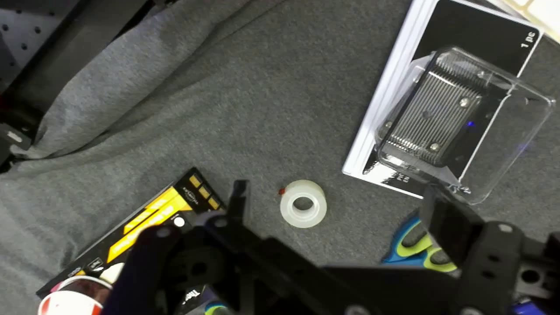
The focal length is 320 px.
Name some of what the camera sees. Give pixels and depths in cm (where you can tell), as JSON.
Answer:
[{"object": "clear rectangular box", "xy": [451, 110]}, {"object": "translucent tape roll", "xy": [302, 220], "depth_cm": 38.1}, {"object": "white-edged black package", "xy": [476, 31], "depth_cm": 31.0}]

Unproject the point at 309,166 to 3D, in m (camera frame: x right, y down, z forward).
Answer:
(0.034, 0.009, 0.378)

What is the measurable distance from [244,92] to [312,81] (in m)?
0.076

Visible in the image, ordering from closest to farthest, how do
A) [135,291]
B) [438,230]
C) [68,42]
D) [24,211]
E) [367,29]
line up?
[135,291], [438,230], [367,29], [68,42], [24,211]

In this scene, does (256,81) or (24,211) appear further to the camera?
(24,211)

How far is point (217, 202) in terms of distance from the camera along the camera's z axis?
39.1cm

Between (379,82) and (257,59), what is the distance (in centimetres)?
13.1

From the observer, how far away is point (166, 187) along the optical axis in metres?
0.384

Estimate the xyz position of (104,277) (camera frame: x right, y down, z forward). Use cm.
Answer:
(-20.5, 13.8, 37.6)

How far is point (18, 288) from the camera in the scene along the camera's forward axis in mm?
465

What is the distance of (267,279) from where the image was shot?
8.5 centimetres

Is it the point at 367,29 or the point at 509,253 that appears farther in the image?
the point at 367,29

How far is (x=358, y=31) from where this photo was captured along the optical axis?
32.8cm

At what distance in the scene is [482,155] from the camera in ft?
1.079

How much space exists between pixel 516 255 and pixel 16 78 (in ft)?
1.545

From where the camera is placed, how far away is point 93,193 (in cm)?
41.2

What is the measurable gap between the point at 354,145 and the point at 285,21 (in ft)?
0.492

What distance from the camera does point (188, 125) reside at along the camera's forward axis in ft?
1.226
